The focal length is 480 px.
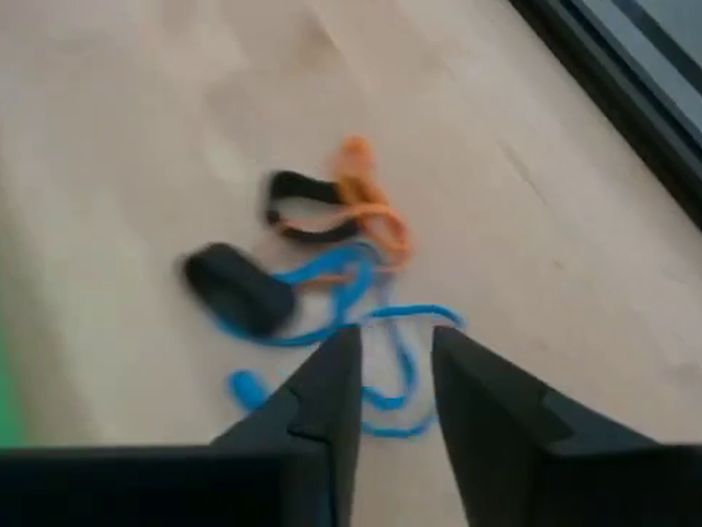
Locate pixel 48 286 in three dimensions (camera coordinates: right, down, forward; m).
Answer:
(-0.137, 0.010, 0.215)

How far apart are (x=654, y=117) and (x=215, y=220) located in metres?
0.23

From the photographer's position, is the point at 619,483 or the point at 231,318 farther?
the point at 231,318

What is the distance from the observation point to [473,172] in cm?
24.6

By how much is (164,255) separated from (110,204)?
3.9cm

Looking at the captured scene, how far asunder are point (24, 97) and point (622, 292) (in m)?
0.32

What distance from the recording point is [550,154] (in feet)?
0.82

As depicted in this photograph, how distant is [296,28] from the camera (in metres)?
0.27

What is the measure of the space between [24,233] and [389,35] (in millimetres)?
218

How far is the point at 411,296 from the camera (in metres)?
0.22

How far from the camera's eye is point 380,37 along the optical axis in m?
0.27

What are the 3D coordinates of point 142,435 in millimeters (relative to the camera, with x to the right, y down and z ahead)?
(-86, 71, 196)

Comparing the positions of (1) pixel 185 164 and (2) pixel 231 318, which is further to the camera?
(1) pixel 185 164

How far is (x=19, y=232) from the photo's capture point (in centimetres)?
22.4

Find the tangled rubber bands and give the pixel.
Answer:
[322,278]

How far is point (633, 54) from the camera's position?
260 millimetres

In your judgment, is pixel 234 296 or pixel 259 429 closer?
pixel 259 429

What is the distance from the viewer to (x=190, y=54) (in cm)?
26.3
